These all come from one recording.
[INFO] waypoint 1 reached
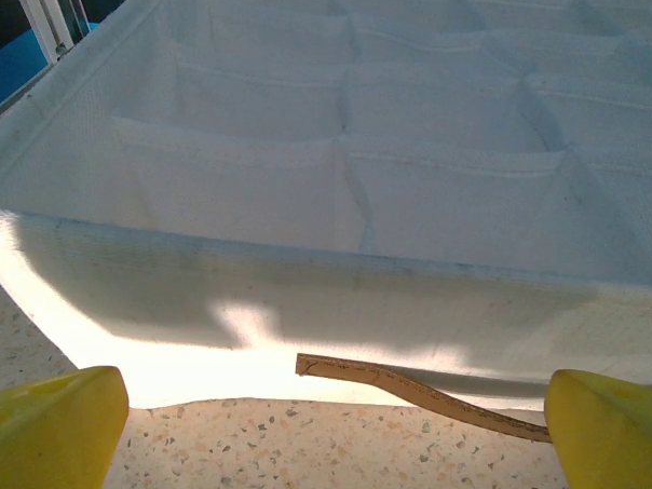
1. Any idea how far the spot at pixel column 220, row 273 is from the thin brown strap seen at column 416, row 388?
6.8 cm
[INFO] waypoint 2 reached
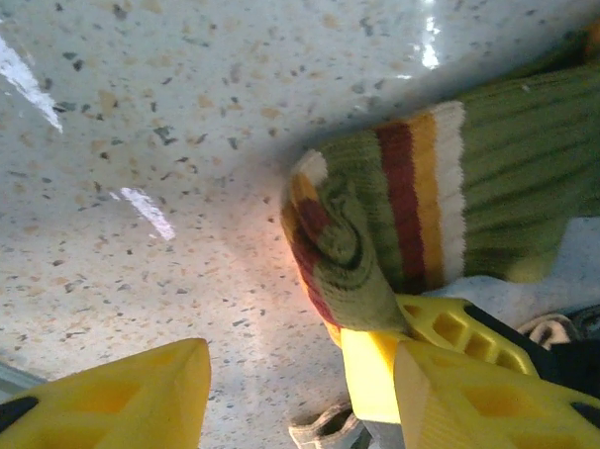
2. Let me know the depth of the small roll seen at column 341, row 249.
10.8 cm
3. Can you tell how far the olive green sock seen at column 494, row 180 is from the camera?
13.3 cm
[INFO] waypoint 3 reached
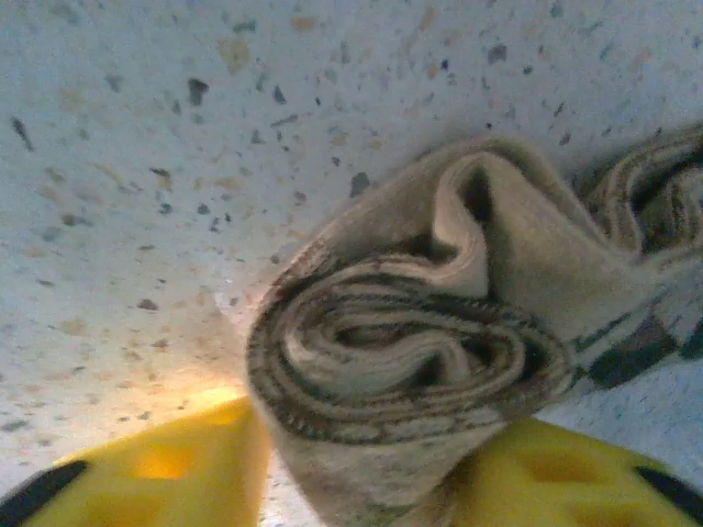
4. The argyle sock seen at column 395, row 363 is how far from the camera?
6.4 cm
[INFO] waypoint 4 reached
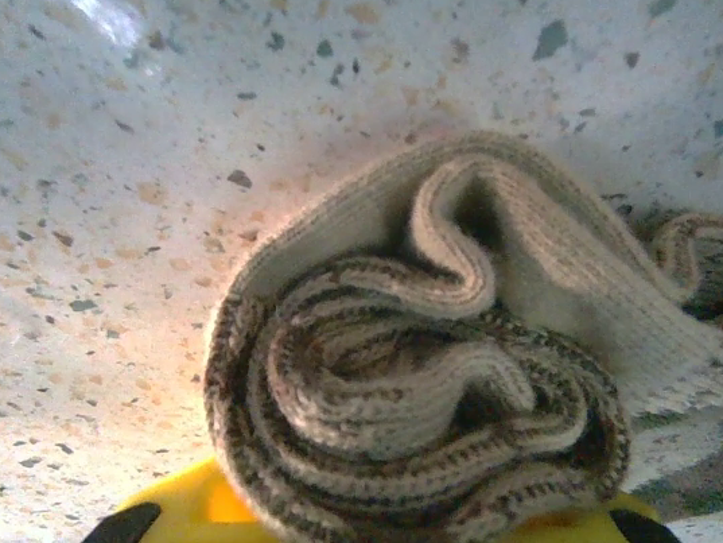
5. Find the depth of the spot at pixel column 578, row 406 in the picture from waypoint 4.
6.6 cm
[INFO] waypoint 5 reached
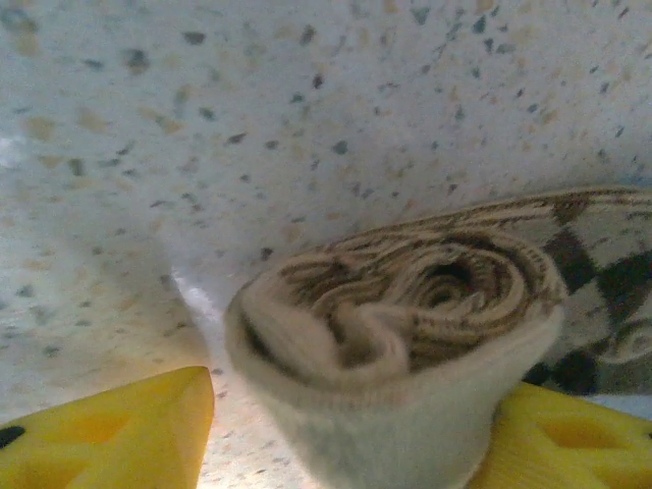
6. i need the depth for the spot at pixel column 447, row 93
7.5 cm
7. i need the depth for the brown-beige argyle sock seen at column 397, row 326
7.2 cm
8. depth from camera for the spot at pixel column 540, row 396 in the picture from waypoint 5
7.3 cm
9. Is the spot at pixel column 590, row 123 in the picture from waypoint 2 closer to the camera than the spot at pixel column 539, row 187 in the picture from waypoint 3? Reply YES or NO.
NO
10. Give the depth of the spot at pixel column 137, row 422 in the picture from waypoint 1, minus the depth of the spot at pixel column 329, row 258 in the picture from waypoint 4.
9.0 cm
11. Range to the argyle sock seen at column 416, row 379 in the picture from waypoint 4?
6.3 cm
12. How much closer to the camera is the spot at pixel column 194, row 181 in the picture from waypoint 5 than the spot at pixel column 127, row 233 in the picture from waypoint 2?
4.0 cm
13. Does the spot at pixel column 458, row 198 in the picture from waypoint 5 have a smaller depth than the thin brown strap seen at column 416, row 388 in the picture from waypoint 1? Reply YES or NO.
YES
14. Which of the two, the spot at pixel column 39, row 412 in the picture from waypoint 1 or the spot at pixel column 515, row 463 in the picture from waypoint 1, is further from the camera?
the spot at pixel column 515, row 463 in the picture from waypoint 1
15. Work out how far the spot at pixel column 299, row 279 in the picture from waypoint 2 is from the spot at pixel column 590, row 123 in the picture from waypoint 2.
11.4 cm
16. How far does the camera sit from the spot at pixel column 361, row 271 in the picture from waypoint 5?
8.1 cm
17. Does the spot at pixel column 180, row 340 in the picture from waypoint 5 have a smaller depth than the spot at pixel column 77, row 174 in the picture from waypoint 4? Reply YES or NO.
NO
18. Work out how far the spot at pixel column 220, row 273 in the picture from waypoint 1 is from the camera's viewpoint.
8.3 cm
